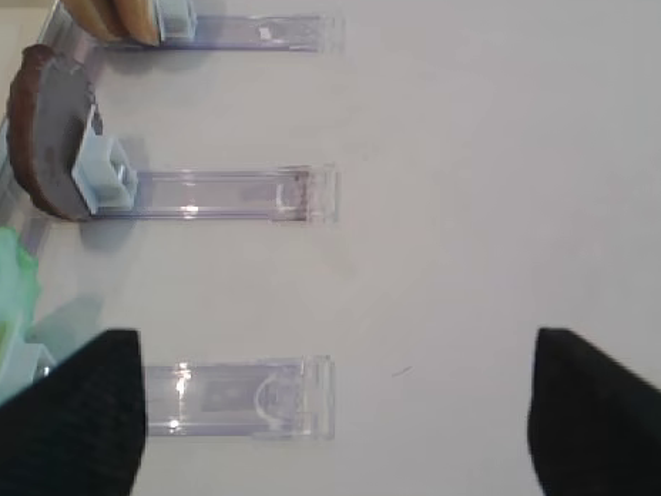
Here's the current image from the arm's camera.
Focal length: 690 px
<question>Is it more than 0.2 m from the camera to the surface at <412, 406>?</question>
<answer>yes</answer>
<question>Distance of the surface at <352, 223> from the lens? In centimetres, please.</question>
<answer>39.4 cm</answer>
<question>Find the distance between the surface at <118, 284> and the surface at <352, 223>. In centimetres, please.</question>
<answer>13.2 cm</answer>
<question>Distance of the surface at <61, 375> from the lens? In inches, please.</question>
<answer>3.9 in</answer>
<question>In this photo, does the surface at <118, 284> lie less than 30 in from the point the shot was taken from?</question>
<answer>yes</answer>
